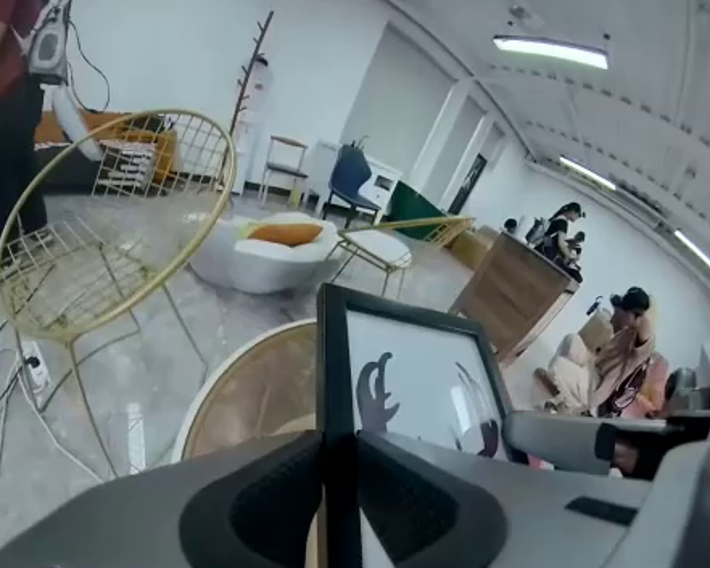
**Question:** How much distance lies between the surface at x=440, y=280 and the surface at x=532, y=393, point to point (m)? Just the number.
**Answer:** 1.37

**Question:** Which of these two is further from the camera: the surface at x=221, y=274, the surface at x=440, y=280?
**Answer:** surface at x=440, y=280

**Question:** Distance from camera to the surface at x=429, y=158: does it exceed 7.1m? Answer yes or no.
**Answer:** no

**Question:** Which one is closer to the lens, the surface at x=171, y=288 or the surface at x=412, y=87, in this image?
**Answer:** surface at x=171, y=288

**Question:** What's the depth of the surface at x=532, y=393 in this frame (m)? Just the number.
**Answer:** 1.42

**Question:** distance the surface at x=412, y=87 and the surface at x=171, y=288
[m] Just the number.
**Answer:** 3.69

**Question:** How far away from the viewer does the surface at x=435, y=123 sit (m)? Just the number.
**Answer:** 3.35

